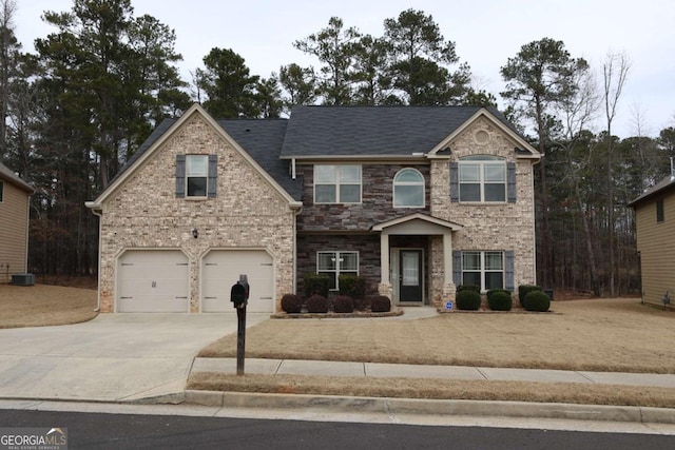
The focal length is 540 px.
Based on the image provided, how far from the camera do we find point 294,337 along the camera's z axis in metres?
11.6

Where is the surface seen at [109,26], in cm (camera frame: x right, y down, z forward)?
(-1552, -1348, 3675)

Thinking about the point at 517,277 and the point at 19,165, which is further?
the point at 19,165

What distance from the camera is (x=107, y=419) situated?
21.7 ft

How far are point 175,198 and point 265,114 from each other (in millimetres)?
24782

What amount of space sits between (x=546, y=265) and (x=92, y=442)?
39.0 m

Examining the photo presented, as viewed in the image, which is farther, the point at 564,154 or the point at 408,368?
the point at 564,154

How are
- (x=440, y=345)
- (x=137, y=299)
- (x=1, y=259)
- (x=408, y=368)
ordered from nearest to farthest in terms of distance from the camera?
(x=408, y=368) < (x=440, y=345) < (x=137, y=299) < (x=1, y=259)

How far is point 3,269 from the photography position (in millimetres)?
25875

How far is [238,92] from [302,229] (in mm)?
22534

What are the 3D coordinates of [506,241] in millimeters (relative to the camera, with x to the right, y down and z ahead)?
(6146, 613, 19625)

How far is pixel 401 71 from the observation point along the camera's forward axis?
39906 mm

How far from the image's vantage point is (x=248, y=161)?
1792 centimetres

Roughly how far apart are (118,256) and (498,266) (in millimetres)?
13194

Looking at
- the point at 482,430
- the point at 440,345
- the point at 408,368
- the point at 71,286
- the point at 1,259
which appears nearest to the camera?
the point at 482,430

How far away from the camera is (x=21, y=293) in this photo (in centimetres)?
2286

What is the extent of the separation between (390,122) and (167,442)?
18325 millimetres

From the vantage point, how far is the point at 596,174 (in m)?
41.6

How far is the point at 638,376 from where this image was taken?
28.2ft

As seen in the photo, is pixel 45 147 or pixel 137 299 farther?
pixel 45 147

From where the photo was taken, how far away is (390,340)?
1137 cm

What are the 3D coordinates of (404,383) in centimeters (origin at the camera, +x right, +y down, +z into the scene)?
(96, 227, 774)

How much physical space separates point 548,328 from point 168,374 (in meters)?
10.0
